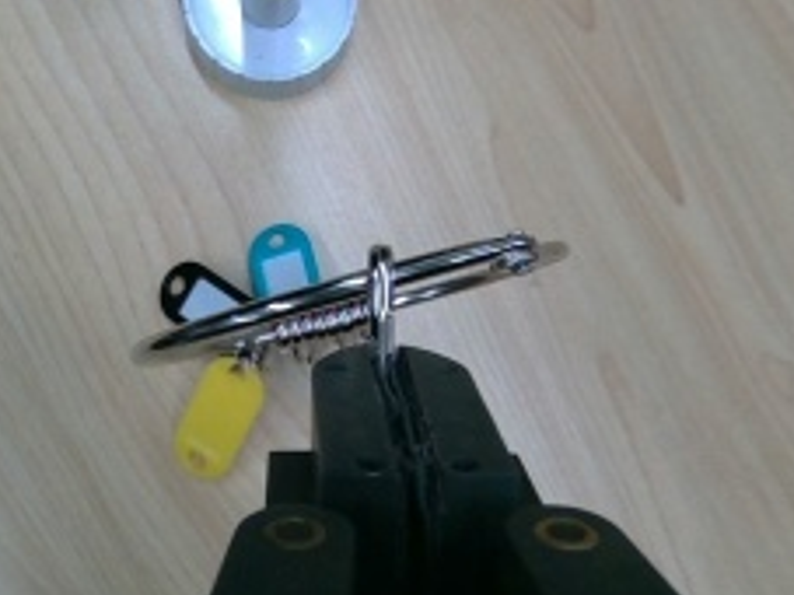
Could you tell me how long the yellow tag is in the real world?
around 1.6 in
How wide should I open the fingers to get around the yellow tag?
around 0.8 in
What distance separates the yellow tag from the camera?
around 9.9 in
